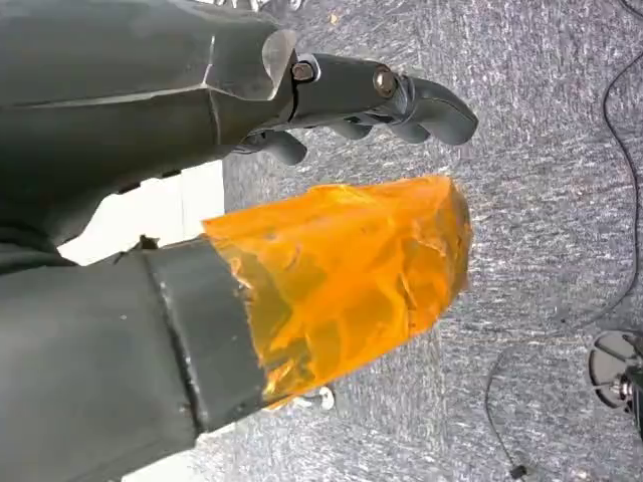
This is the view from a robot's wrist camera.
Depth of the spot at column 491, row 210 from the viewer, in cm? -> 56.7 cm
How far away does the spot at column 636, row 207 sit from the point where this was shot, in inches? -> 16.9 in
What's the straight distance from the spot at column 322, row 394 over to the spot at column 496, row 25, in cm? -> 72.8 cm
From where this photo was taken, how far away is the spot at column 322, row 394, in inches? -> 35.0 in
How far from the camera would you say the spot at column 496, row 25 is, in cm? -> 54.7 cm
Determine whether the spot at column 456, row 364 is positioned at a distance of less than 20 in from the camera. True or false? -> False
